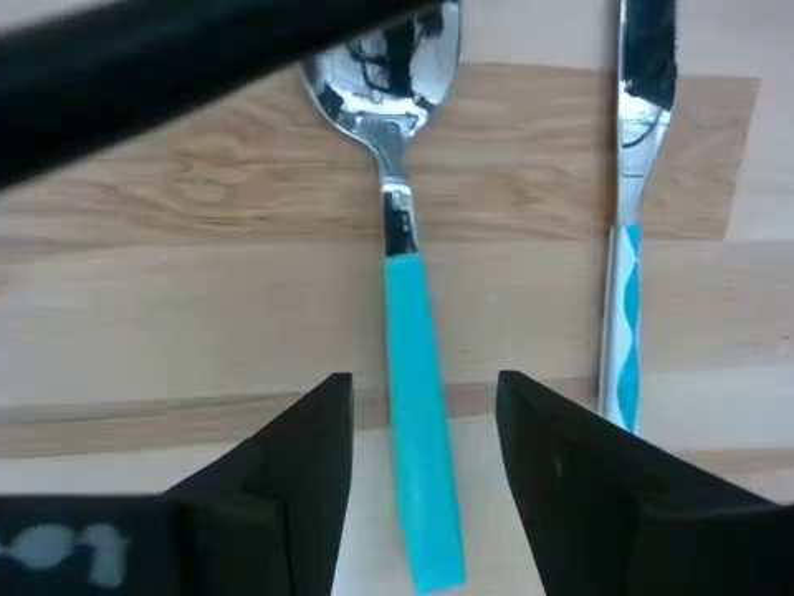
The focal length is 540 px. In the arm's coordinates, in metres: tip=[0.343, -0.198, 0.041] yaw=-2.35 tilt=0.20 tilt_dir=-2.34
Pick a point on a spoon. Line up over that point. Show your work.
Spoon: at (404, 283)
Where the gripper would land: (384, 312)
Offset right in the picture ≈ 0.006 m
Offset up in the picture ≈ 0.008 m
Picture right, in the arm's axes = (cos(yaw), sin(yaw)) = (cos(-2.35), sin(-2.35)) = (-0.703, -0.711)
Picture up, in the arm's axes = (-sin(yaw), cos(yaw)) = (0.711, -0.703)
Move = offset right × picture right + offset up × picture up = 0.006 × (-0.703, -0.711) + 0.008 × (0.711, -0.703) = (0.001, -0.010) m
New position = tip + move = (0.343, -0.198) + (0.001, -0.010) = (0.344, -0.208) m
Distance to move = √(0.001² + (-0.010)²) = 0.010 m
Lined up before moving (within 0.02 m)? 0.010 < 0.02, so yes
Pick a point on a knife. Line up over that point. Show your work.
Knife: at (632, 249)
Where the gripper would land: (384, 312)
Offset right in the picture ≈ 0.076 m
Offset up in the picture ≈ 0.014 m
Picture right, in the arm's axes = (cos(yaw), sin(yaw)) = (cos(-2.35), sin(-2.35)) = (-0.703, -0.711)
Picture up, in the arm's axes = (-sin(yaw), cos(yaw)) = (0.711, -0.703)
Move = offset right × picture right + offset up × picture up = 0.076 × (-0.703, -0.711) + 0.014 × (0.711, -0.703) = (-0.043, -0.064) m
New position = tip + move = (0.343, -0.198) + (-0.043, -0.064) = (0.300, -0.262) m
Distance to move = √((-0.043)² + (-0.064)²) = 0.077 m
Lined up before moving (within 0.02 m)? 0.077 ≥ 0.02, so no
